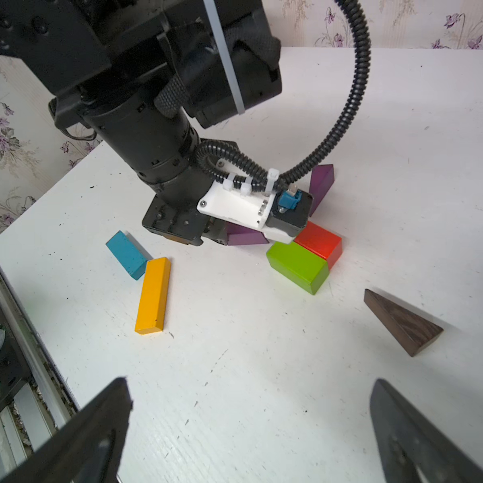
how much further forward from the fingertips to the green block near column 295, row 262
About 0.186 m, forward only.

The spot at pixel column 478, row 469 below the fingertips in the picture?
Yes.

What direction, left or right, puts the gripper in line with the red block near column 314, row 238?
Hmm, right.

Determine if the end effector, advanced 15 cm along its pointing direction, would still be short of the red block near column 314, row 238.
Yes

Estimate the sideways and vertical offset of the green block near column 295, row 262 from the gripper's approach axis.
Move 0.054 m to the right and 0.061 m down.

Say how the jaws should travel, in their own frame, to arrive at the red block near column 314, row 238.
In the end effector's own frame, reaching the red block near column 314, row 238 takes a move of 0.076 m to the right, 0.043 m down and 0.202 m forward.

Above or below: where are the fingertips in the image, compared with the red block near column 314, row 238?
In the image, the fingertips are below the red block near column 314, row 238.

